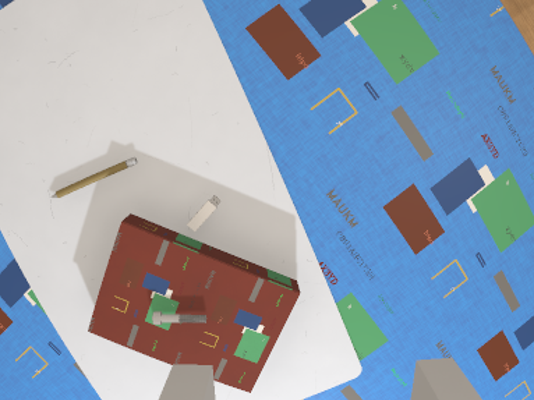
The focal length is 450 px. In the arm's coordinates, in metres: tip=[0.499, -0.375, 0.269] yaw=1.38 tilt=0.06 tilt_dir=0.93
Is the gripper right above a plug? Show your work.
Plug: at (204, 213)
Where the gripper would land: (270, 205)
Offset right in the image ≈ -0.062 m
Offset up in the image ≈ -0.005 m
Image right, in the arm's axes = (cos(yaw), sin(yaw)) = (cos(1.38), sin(1.38)) = (0.190, 0.982)
Image up, in the arm's axes = (-sin(yaw), cos(yaw)) = (-0.982, 0.190)
Move = offset right · image right + offset up · image up = -0.062 · (0.190, 0.982) + (-0.005) · (-0.982, 0.190) = (-0.007, -0.062) m
New position = tip + move = (0.499, -0.375) + (-0.007, -0.062) = (0.492, -0.437) m
Distance to move = √((-0.007)² + (-0.062)²) = 0.062 m
Lined up (within 0.02 m)? 0.062 ≥ 0.02, so no
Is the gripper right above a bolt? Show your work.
Bolt: at (176, 318)
Where the gripper would land: (270, 205)
Offset right in the image ≈ -0.090 m
Offset up in the image ≈ -0.094 m
Image right, in the arm's axes = (cos(yaw), sin(yaw)) = (cos(1.38), sin(1.38)) = (0.190, 0.982)
Image up, in the arm's axes = (-sin(yaw), cos(yaw)) = (-0.982, 0.190)
Move = offset right · image right + offset up · image up = -0.090 · (0.190, 0.982) + (-0.094) · (-0.982, 0.190) = (0.075, -0.106) m
New position = tip + move = (0.499, -0.375) + (0.075, -0.106) = (0.574, -0.481) m
Distance to move = √(0.075² + (-0.106)²) = 0.130 m
Lined up (within 0.02 m)? 0.130 ≥ 0.02, so no
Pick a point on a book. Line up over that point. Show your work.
Book: at (191, 287)
Where the gripper would land: (270, 205)
Offset right in the image ≈ -0.075 m
Offset up in the image ≈ -0.067 m
Image right, in the arm's axes = (cos(yaw), sin(yaw)) = (cos(1.38), sin(1.38)) = (0.190, 0.982)
Image up, in the arm's axes = (-sin(yaw), cos(yaw)) = (-0.982, 0.190)
Move = offset right · image right + offset up · image up = -0.075 · (0.190, 0.982) + (-0.067) · (-0.982, 0.190) = (0.052, -0.086) m
New position = tip + move = (0.499, -0.375) + (0.052, -0.086) = (0.551, -0.461) m
Distance to move = √(0.052² + (-0.086)²) = 0.100 m
Lined up before moving (within 0.02 m)? 0.100 ≥ 0.02, so no
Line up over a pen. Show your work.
Pen: at (95, 177)
Where the gripper would land: (270, 205)
Offset right in the image ≈ -0.165 m
Offset up in the image ≈ 0.034 m
Image right, in the arm's axes = (cos(yaw), sin(yaw)) = (cos(1.38), sin(1.38)) = (0.190, 0.982)
Image up, in the arm's axes = (-sin(yaw), cos(yaw)) = (-0.982, 0.190)
Move = offset right · image right + offset up · image up = -0.165 · (0.190, 0.982) + 0.034 · (-0.982, 0.190) = (-0.065, -0.156) m
New position = tip + move = (0.499, -0.375) + (-0.065, -0.156) = (0.434, -0.531) m
Distance to move = √((-0.065)² + (-0.156)²) = 0.169 m
Lined up before moving (within 0.02 m)? 0.169 ≥ 0.02, so no
